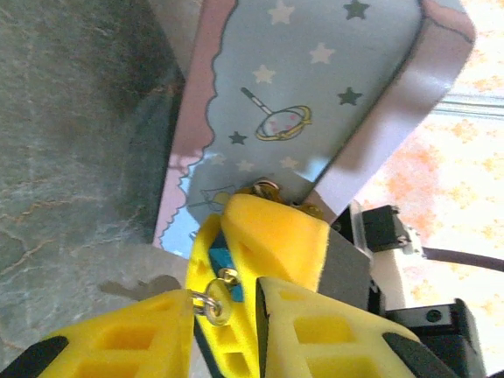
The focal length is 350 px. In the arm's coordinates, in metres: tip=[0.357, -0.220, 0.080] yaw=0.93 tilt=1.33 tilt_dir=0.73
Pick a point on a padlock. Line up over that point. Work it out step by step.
Padlock: at (226, 271)
Going straight down, the gripper lands at: (15, 249)
Offset right in the picture ≈ 0.018 m
Offset up in the picture ≈ -0.014 m
Picture right, in the arm's axes = (cos(yaw), sin(yaw)) = (cos(0.93), sin(0.93)) = (0.598, 0.802)
Picture up, in the arm's axes = (-sin(yaw), cos(yaw)) = (-0.802, 0.598)
Move = offset right * picture right + offset up * picture up = 0.018 * (0.598, 0.802) + (-0.014) * (-0.802, 0.598) = (0.022, 0.006) m
New position = tip + move = (0.357, -0.220) + (0.022, 0.006) = (0.379, -0.214) m
Distance to move = sqrt(0.022^2 + 0.006^2) = 0.023 m
Lined up before moving (within 0.02 m)? 0.023 >= 0.02, so no
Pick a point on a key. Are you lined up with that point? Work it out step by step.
Key: at (213, 298)
Going straight down, the gripper lands at: (15, 249)
Offset right in the picture ≈ 0.012 m
Offset up in the picture ≈ -0.023 m
Picture right, in the arm's axes = (cos(yaw), sin(yaw)) = (cos(0.93), sin(0.93)) = (0.598, 0.802)
Picture up, in the arm's axes = (-sin(yaw), cos(yaw)) = (-0.802, 0.598)
Move = offset right * picture right + offset up * picture up = 0.012 * (0.598, 0.802) + (-0.023) * (-0.802, 0.598) = (0.026, -0.004) m
New position = tip + move = (0.357, -0.220) + (0.026, -0.004) = (0.383, -0.224) m
Distance to move = sqrt(0.026^2 + (-0.004)^2) = 0.026 m
Lined up (within 0.02 m)? 0.026 >= 0.02, so no
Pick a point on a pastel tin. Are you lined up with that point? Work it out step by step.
Pastel tin: at (311, 71)
Going straight down, the gripper lands at: (15, 249)
Offset right in the picture ≈ 0.052 m
Offset up in the picture ≈ 0.045 m
Picture right, in the arm's axes = (cos(yaw), sin(yaw)) = (cos(0.93), sin(0.93)) = (0.598, 0.802)
Picture up, in the arm's axes = (-sin(yaw), cos(yaw)) = (-0.802, 0.598)
Move = offset right * picture right + offset up * picture up = 0.052 * (0.598, 0.802) + 0.045 * (-0.802, 0.598) = (-0.005, 0.069) m
New position = tip + move = (0.357, -0.220) + (-0.005, 0.069) = (0.352, -0.151) m
Distance to move = sqrt((-0.005)^2 + 0.069^2) = 0.069 m
Lined up (within 0.02 m)? 0.069 >= 0.02, so no
